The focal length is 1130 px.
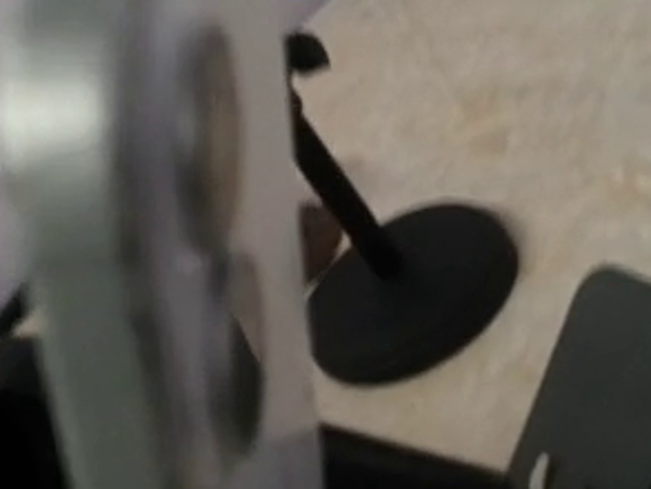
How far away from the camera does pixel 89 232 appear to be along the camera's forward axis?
0.066 meters

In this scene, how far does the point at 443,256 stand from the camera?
1.752ft

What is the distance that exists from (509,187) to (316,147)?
0.419ft

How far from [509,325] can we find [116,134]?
1.456 feet

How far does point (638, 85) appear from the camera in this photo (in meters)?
0.584

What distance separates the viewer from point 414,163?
2.150 ft

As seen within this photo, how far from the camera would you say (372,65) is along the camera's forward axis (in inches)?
31.38

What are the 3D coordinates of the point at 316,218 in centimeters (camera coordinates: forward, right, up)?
(64.9, -0.5, 1.5)

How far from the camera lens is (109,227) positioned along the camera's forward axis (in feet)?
0.219

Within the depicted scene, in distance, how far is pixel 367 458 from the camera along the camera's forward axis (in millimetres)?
163

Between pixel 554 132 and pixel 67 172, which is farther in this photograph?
pixel 554 132

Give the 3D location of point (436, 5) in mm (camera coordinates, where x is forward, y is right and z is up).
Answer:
(808, 81, 172)

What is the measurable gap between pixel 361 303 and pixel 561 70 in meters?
0.201

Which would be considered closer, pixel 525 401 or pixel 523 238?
pixel 525 401

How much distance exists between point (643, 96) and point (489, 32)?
0.176 meters

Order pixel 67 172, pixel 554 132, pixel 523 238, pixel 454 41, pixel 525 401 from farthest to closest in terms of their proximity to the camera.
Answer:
1. pixel 454 41
2. pixel 554 132
3. pixel 523 238
4. pixel 525 401
5. pixel 67 172

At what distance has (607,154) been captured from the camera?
553mm
